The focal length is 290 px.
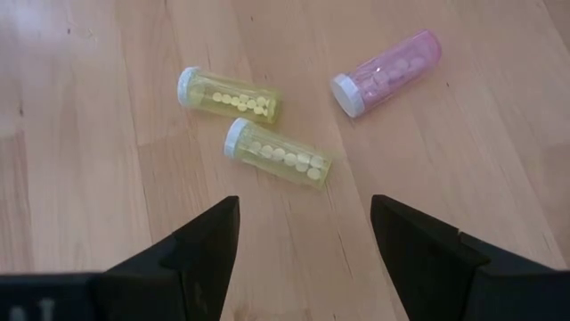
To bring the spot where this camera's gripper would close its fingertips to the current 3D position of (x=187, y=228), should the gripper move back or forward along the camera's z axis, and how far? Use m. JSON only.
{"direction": "back", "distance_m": 0.034}

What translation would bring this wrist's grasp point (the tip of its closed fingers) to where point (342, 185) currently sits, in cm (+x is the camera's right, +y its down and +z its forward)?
(2.5, -0.4, 6.9)

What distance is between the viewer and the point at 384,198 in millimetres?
103

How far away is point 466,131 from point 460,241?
0.415 feet

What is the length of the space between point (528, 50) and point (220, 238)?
0.208m

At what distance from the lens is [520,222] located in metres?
0.158

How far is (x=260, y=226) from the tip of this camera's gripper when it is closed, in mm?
82

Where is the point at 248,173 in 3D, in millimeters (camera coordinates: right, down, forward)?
(-24, 8, 190)

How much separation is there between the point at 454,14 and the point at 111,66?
0.812 feet

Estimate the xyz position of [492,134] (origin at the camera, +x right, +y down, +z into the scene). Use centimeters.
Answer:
(12.2, -1.6, 16.8)

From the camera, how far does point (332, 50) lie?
0.635ft

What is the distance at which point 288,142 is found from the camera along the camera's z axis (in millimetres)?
174

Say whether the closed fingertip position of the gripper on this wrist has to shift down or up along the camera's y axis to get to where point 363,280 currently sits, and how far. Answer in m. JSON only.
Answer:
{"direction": "down", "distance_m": 0.051}

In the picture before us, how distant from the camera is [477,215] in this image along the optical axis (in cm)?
16.3

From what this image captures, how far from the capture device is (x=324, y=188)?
18.0cm

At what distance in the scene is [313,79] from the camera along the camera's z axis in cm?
19.3

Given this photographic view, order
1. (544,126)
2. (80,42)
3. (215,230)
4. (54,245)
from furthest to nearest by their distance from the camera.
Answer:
1. (80,42)
2. (54,245)
3. (544,126)
4. (215,230)

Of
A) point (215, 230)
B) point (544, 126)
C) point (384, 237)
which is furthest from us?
point (544, 126)

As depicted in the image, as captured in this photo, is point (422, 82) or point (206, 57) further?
point (206, 57)

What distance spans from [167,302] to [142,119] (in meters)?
0.189

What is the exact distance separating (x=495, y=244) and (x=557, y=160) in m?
0.059

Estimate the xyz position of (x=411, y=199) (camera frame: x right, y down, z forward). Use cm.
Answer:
(7.5, 2.2, 17.0)

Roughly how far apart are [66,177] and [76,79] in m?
0.078

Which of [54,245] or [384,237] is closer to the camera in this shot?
[384,237]

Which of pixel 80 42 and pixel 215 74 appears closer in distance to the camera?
pixel 215 74

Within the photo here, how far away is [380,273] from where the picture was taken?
0.547 feet

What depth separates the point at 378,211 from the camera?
0.332 ft
